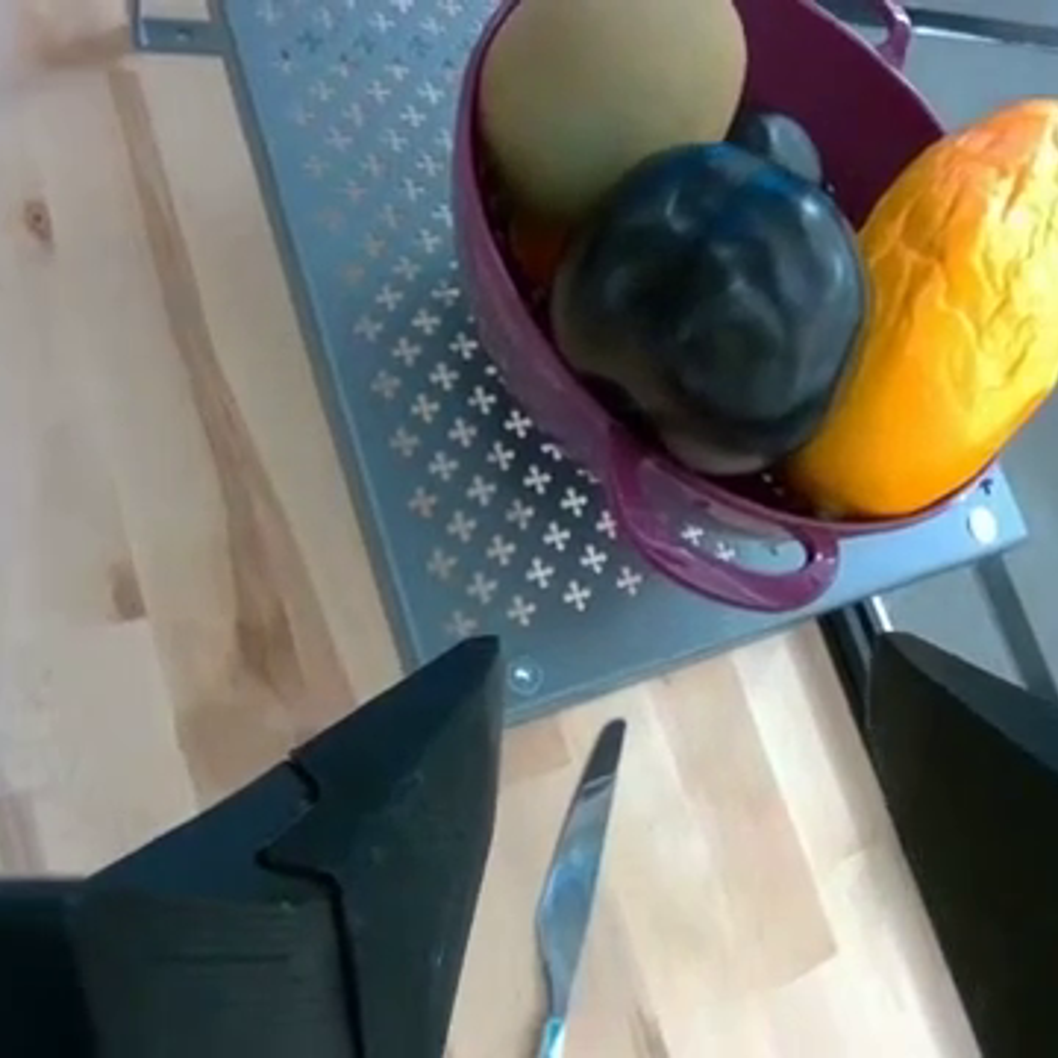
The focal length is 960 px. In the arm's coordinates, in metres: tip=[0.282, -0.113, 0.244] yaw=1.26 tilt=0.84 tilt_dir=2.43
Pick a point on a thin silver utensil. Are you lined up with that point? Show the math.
Thin silver utensil: pixel (574, 877)
Going straight down, the gripper lands at: (351, 843)
Offset right in the image ≈ 0.083 m
Offset up in the image ≈ -0.009 m
Image right, in the arm's axes = (cos(yaw), sin(yaw)) = (cos(1.26), sin(1.26)) = (0.306, 0.952)
Image up, in the arm's axes = (-sin(yaw), cos(yaw)) = (-0.952, 0.306)
Move = offset right × image right + offset up × image up = 0.083 × (0.306, 0.952) + (-0.009) × (-0.952, 0.306) = (0.034, 0.076) m
Goal = tip + move = (0.282, -0.113) + (0.034, 0.076) = (0.316, -0.037) m
Length of the move = √(0.034² + 0.076²) = 0.083 m
Lined up (within 0.02 m)? 0.083 ≥ 0.02, so no
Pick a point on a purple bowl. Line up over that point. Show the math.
Purple bowl: pixel (627, 474)
Going straight down, the gripper lands at: (351, 843)
Offset right in the image ≈ 0.010 m
Offset up in the image ≈ 0.050 m
Image right, in the arm's axes = (cos(yaw), sin(yaw)) = (cos(1.26), sin(1.26)) = (0.306, 0.952)
Image up, in the arm's axes = (-sin(yaw), cos(yaw)) = (-0.952, 0.306)
Move = offset right × image right + offset up × image up = 0.010 × (0.306, 0.952) + 0.050 × (-0.952, 0.306) = (-0.045, 0.025) m
Goal = tip + move = (0.282, -0.113) + (-0.045, 0.025) = (0.237, -0.088) m
Length of the move = √((-0.045)² + 0.025²) = 0.051 m
Lined up already (within 0.02 m)? 0.051 ≥ 0.02, so no
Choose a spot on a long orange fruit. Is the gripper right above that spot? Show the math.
Long orange fruit: pixel (950, 301)
Going straight down, the gripper lands at: (351, 843)
Offset right in the image ≈ 0.070 m
Offset up in the image ≈ 0.089 m
Image right, in the arm's axes = (cos(yaw), sin(yaw)) = (cos(1.26), sin(1.26)) = (0.306, 0.952)
Image up, in the arm's axes = (-sin(yaw), cos(yaw)) = (-0.952, 0.306)
Move = offset right × image right + offset up × image up = 0.070 × (0.306, 0.952) + 0.089 × (-0.952, 0.306) = (-0.063, 0.094) m
Goal = tip + move = (0.282, -0.113) + (-0.063, 0.094) = (0.219, -0.019) m
Length of the move = √((-0.063)² + 0.094²) = 0.113 m
Lined up (within 0.02 m)? 0.113 ≥ 0.02, so no
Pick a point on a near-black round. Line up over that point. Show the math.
Near-black round: pixel (706, 280)
Going straight down, the gripper lands at: (351, 843)
Offset right in the image ≈ 0.010 m
Offset up in the image ≈ 0.070 m
Image right, in the arm's axes = (cos(yaw), sin(yaw)) = (cos(1.26), sin(1.26)) = (0.306, 0.952)
Image up, in the arm's axes = (-sin(yaw), cos(yaw)) = (-0.952, 0.306)
Move = offset right × image right + offset up × image up = 0.010 × (0.306, 0.952) + 0.070 × (-0.952, 0.306) = (-0.064, 0.031) m
Goal = tip + move = (0.282, -0.113) + (-0.064, 0.031) = (0.218, -0.082) m
Length of the move = √((-0.064)² + 0.031²) = 0.071 m
Lined up already (within 0.02 m)? 0.071 ≥ 0.02, so no
